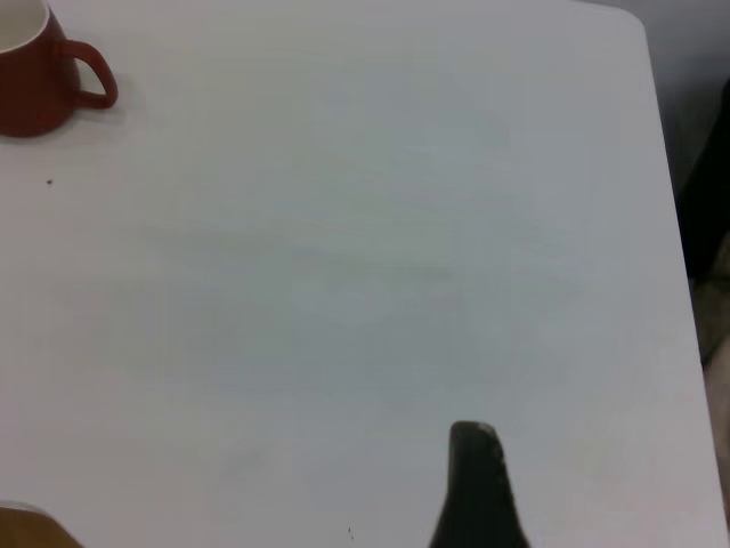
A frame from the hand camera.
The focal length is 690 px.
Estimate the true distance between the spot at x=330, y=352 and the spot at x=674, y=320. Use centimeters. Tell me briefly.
distance from the spot at x=330, y=352 to the spot at x=674, y=320 is roughly 25.0 centimeters
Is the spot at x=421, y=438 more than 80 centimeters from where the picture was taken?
no
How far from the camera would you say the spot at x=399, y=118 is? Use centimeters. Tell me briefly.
From where the picture was taken, the spot at x=399, y=118 is about 57.9 centimeters away.
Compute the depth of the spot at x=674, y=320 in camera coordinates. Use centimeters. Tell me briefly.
From where the picture was taken, the spot at x=674, y=320 is about 50.3 centimeters away.
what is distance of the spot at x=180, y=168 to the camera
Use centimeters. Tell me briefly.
Seen from the camera, the spot at x=180, y=168 lies at a depth of 53.1 centimeters.
